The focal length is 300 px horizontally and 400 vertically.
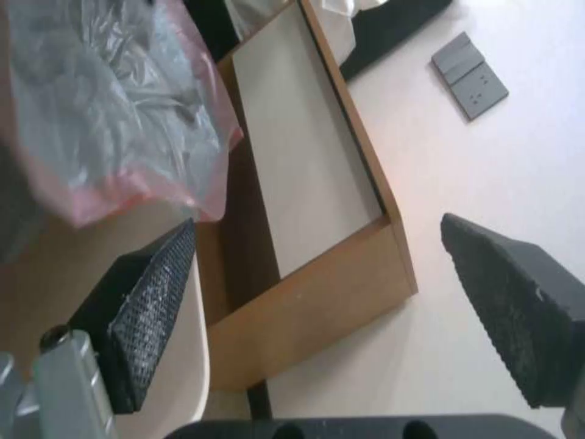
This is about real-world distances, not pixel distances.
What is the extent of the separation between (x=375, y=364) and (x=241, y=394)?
318mm

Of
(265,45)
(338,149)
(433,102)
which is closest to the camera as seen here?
(338,149)

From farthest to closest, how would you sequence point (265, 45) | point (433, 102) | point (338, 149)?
point (433, 102) → point (265, 45) → point (338, 149)

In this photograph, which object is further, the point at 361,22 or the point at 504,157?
the point at 361,22

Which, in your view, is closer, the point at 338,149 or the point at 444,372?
the point at 338,149

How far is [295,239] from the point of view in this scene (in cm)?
40.9

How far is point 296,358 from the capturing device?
0.650 metres

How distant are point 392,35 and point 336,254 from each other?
0.626 m

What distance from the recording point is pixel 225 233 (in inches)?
30.39

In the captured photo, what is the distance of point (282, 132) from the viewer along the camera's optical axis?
0.474 metres

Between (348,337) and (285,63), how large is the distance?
450 millimetres

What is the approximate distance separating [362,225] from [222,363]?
1.046 feet

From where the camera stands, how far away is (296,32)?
0.523 m

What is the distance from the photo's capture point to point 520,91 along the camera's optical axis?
25.46 inches

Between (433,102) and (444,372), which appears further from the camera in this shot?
(433,102)

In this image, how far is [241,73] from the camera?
1.828 ft

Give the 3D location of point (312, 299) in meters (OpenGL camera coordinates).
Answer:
(0.031, -0.091, -0.448)

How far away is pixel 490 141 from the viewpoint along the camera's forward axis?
645 mm

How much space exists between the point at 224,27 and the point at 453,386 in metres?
0.716

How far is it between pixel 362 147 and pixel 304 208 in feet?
0.331

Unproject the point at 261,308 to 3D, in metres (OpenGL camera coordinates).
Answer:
(-0.044, -0.093, -0.415)

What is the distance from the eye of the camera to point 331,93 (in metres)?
0.452

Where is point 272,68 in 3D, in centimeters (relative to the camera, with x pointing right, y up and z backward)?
(-3.7, 20.3, -52.5)
